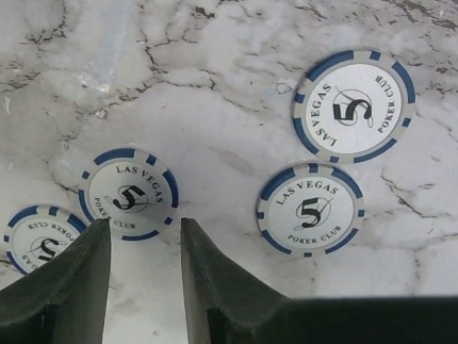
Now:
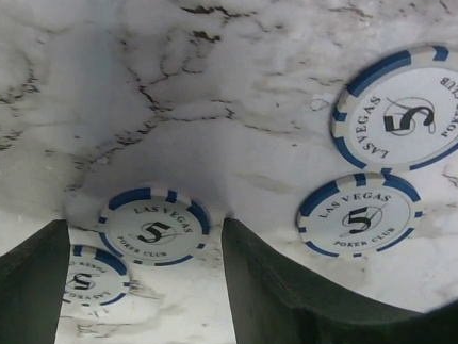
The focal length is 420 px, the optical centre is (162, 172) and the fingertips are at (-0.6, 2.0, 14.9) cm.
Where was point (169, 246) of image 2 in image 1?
[140, 217]
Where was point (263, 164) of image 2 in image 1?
[234, 140]
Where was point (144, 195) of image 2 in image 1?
[128, 155]
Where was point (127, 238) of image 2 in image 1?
[103, 200]
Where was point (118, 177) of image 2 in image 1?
[110, 133]
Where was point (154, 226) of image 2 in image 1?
[130, 189]
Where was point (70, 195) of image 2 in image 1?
[63, 146]
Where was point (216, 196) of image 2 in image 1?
[190, 168]
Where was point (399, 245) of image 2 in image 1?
[345, 250]
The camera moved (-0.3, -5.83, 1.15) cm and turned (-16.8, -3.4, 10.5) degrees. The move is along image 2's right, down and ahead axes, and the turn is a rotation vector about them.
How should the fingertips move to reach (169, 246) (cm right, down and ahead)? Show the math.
Same point in image 1: (140, 217)
Lens distortion: small
With the camera's turn undone = (140, 217) rotated by (16.8, 3.4, -10.5) degrees = (162, 94)
Shift in y = 94 − 246 = -152 px
Pixels from centre = 94 − 172 = -78 px
Depth = (focal length × move down − pixels from centre × move ahead) / shift = (420 × (-5.83) − (-78) × 1.15) / (-152) = (-2448.6 − (-89.7)) / (-152) = -2358.9 / (-152) = 15.5 cm
Right of the camera = (x − centre x) × depth / focal length = (169 − 162) × 15.5 / 420 = 0.3 cm
Down from the camera = (y − centre y) × depth / focal length = (246 − 172) × 15.5 / 420 = 2.7 cm
From the fingertips = (right, down, depth) − fingertips = (0.3, 2.7, 15.5) − (-0.6, 2.0, 14.9) = (0.9, 0.7, 0.6) cm
Between the fingers? yes
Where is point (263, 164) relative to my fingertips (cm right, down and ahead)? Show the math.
Same point in image 1: (234, 140)
Lens distortion: small
With the camera's turn undone = (234, 140) rotated by (16.8, 3.4, -10.5) degrees = (247, -8)
Shift in y = -8 − 164 = -172 px
Pixels from centre = -8 − 172 = -180 px
Depth = (focal length × move down − pixels from centre × move ahead) / shift = (420 × (-5.83) − (-180) × 1.15) / (-172) = (-2448.6 − (-207)) / (-172) = -2241.6 / (-172) = 13.0 cm
Right of the camera = (x − centre x) × depth / focal length = (263 − 162) × 13.0 / 420 = 3.1 cm
Down from the camera = (y − centre y) × depth / focal length = (164 − 172) × 13.0 / 420 = -0.2 cm
From the fingertips = (right, down, depth) − fingertips = (3.1, -0.2, 13.0) − (-0.6, 2.0, 14.9) = (3.7, -2.2, -1.9) cm
Between the fingers? no
